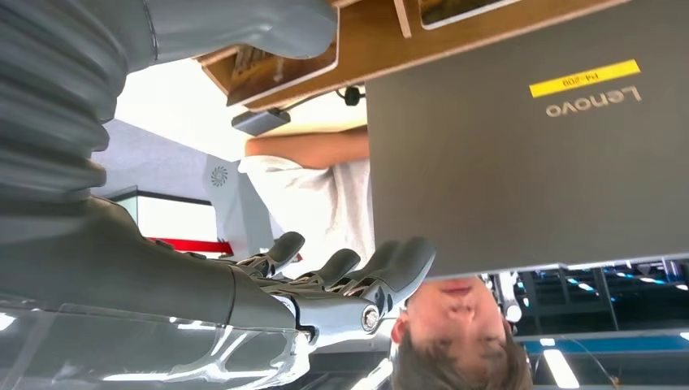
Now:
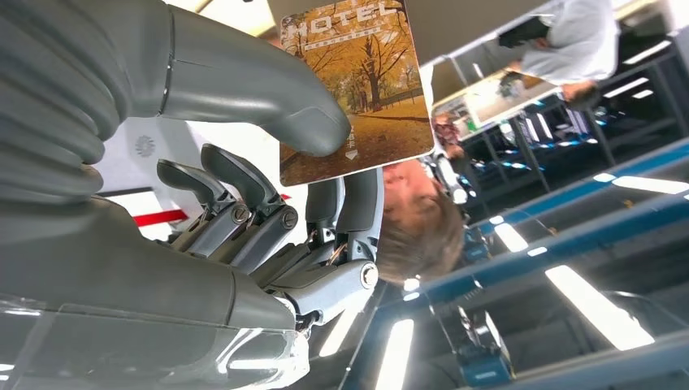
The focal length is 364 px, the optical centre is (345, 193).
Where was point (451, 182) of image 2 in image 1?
[507, 294]
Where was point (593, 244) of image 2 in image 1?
out of view
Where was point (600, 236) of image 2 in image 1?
out of view
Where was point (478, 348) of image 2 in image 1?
out of view
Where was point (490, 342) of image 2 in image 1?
out of view
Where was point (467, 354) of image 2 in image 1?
out of view
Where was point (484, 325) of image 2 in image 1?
out of view
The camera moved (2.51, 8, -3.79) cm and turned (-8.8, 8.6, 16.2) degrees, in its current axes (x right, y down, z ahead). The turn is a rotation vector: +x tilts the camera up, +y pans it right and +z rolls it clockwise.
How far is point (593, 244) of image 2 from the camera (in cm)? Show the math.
Match in image 1: out of view, so can't triangulate
Depth ≈ 377.2 cm
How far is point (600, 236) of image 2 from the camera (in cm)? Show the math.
Match in image 1: out of view, so can't triangulate
Depth ≈ 373.8 cm
